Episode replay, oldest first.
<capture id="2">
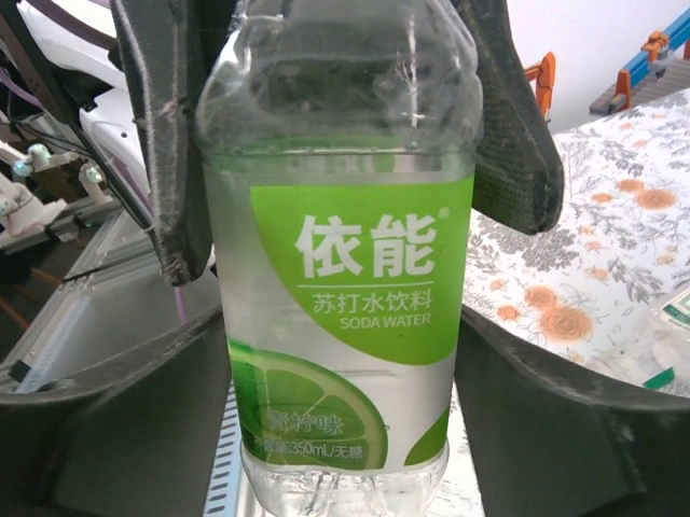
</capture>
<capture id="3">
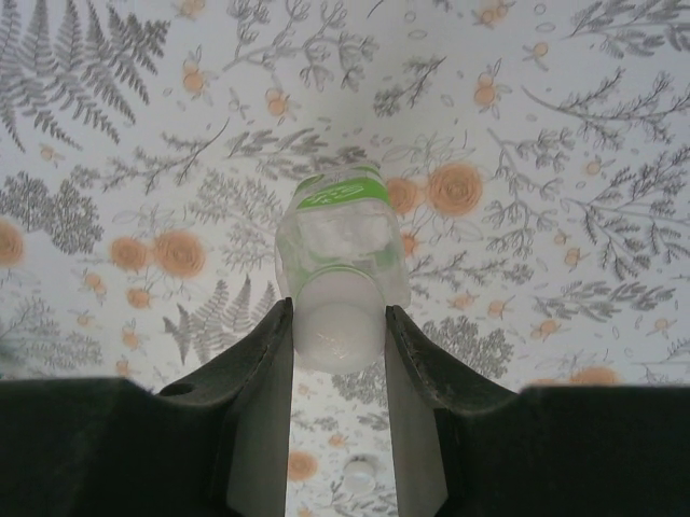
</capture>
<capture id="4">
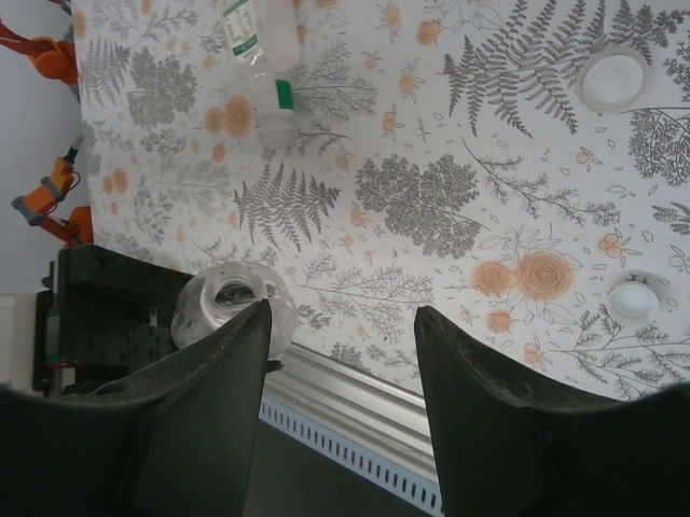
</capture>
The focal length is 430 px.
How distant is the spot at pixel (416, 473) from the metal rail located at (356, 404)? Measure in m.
Approx. 0.094 m.
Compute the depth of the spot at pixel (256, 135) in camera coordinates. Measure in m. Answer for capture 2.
Approx. 0.078 m.
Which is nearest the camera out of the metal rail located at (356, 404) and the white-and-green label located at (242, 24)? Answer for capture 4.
The white-and-green label.
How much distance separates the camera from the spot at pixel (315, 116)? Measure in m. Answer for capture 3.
Approx. 0.290 m.
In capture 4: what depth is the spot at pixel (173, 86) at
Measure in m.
Approx. 0.543 m.
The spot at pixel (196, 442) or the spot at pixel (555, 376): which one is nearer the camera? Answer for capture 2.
The spot at pixel (555, 376).
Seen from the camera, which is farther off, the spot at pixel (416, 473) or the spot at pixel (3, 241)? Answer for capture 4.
The spot at pixel (3, 241).
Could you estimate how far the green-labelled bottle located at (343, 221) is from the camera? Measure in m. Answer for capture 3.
Approx. 0.175 m.
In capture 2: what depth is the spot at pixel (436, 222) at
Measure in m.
Approx. 0.086 m.
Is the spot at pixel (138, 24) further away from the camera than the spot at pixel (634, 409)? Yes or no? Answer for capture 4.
Yes.
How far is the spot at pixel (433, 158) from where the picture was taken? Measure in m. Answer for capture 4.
Approx. 0.369 m.
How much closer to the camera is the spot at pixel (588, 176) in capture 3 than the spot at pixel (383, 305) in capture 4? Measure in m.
0.130 m.
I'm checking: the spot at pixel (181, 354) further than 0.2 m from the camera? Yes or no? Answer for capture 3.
Yes.
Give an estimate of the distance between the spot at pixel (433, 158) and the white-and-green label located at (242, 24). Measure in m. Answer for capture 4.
Approx. 0.213 m.
